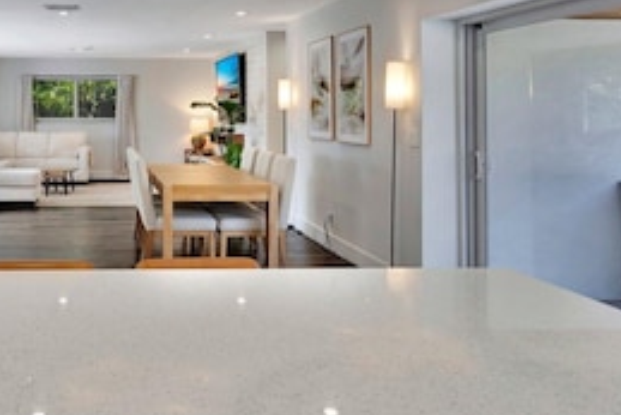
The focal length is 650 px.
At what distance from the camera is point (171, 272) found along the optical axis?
1.67 meters

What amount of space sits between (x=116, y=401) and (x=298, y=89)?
6465 millimetres

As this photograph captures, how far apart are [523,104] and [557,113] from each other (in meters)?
0.23

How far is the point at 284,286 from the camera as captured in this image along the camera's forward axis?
5.24 ft

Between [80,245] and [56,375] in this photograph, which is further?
[80,245]

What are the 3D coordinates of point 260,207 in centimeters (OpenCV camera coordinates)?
(-45, -1, 553)

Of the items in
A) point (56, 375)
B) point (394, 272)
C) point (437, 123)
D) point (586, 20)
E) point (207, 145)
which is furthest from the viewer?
point (207, 145)

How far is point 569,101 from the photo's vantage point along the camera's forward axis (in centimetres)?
418

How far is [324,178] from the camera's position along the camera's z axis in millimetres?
6564

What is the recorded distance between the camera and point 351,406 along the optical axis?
3.20 ft

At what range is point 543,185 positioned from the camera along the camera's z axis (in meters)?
4.41

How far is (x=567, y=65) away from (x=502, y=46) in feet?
1.57

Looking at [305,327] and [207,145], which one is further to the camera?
[207,145]

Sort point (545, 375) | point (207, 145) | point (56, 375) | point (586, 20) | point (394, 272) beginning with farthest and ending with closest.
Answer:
point (207, 145) → point (586, 20) → point (394, 272) → point (545, 375) → point (56, 375)

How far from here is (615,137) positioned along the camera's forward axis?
3950 millimetres

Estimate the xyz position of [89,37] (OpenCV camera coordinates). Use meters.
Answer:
(-2.83, -2.20, 7.83)

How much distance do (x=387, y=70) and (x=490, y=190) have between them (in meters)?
1.05

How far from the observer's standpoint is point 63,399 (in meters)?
0.89

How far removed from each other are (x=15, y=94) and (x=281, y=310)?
10615 mm

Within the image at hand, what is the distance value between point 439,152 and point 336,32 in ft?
6.15

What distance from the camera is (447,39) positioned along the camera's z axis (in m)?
4.64

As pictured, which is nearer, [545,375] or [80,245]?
[545,375]

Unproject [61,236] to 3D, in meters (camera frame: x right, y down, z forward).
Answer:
(-2.60, 0.32, 6.47)
